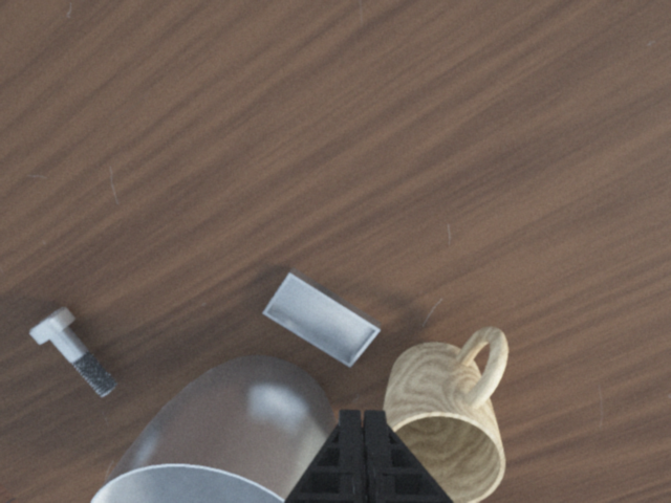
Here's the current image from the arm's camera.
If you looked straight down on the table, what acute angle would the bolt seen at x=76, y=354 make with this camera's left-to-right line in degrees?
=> 58 deg
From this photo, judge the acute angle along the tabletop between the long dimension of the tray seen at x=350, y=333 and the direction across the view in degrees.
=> 32 deg
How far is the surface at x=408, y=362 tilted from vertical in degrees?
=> 6 deg
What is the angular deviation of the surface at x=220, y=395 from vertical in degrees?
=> 6 deg
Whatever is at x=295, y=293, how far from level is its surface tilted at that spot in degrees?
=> 0 deg
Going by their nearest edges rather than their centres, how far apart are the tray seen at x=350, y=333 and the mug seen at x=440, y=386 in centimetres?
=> 2.5 cm
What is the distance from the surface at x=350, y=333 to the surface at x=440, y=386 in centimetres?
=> 8.2 cm
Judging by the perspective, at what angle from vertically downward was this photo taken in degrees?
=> 24 deg
